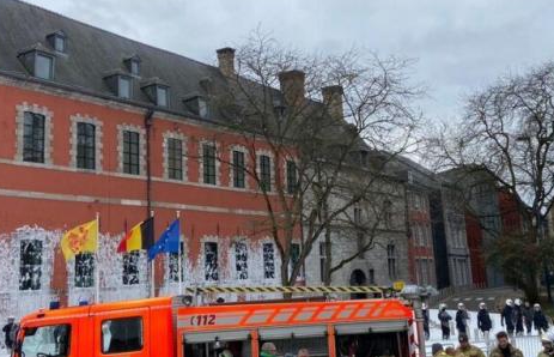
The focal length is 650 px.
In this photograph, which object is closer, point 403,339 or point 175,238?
point 403,339

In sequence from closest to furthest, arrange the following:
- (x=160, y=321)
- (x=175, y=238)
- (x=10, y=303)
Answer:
(x=160, y=321)
(x=175, y=238)
(x=10, y=303)

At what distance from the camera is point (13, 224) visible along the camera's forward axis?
27714mm

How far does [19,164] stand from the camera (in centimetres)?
2840

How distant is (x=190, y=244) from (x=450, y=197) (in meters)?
15.3

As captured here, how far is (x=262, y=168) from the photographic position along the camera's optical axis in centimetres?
3930

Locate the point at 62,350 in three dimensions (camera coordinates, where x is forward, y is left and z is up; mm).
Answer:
(10326, 3370, -2709)

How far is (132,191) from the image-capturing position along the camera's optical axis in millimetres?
32529

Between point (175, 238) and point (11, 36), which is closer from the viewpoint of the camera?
point (175, 238)

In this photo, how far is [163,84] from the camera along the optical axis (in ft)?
115

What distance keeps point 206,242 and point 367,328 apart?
25.6 metres

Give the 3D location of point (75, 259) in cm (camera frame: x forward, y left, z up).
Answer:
(2974, 907, -366)

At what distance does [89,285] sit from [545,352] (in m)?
23.6

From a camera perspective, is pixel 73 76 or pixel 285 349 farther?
pixel 73 76

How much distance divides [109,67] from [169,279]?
457 inches

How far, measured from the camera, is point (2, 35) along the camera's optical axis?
101ft

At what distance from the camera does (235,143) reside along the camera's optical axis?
37.9 meters

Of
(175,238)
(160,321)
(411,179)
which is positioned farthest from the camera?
(411,179)

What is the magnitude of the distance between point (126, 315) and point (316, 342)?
3168mm

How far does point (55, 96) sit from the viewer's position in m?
30.2

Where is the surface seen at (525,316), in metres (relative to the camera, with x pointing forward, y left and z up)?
(25.29, -9.94, -5.52)

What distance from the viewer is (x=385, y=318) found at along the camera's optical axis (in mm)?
10771

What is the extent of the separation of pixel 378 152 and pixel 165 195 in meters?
11.4
